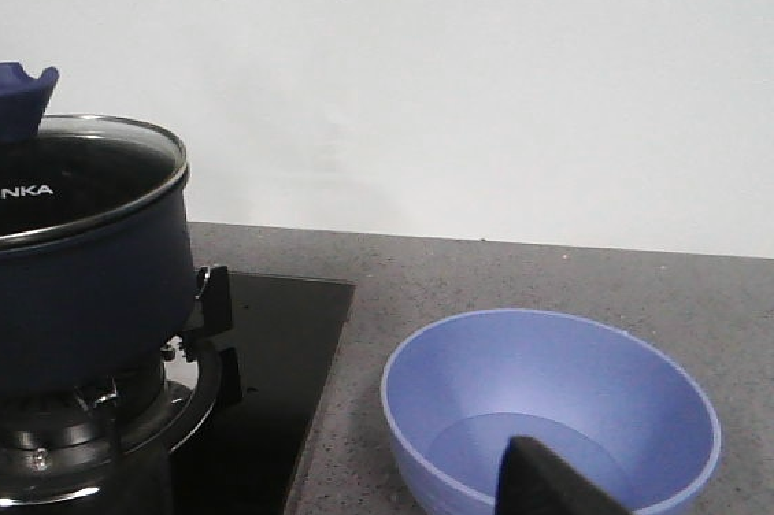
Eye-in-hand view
### Is the blue bowl at pixel (x=554, y=423) located on the left relative to the gripper in this image? Reply YES or NO.
NO

### Question for the scene: gripper goes 30cm ahead in its facing direction — is the pot at pixel (x=41, y=300) still beyond it? Reply YES or NO.
NO

### how far is the blue bowl at pixel (x=554, y=423) in front of gripper along the direction its pointing
(Unit: centimetres)
23.5cm

### Would the gripper have to move left or right to meet the pot at pixel (x=41, y=300)?
Left

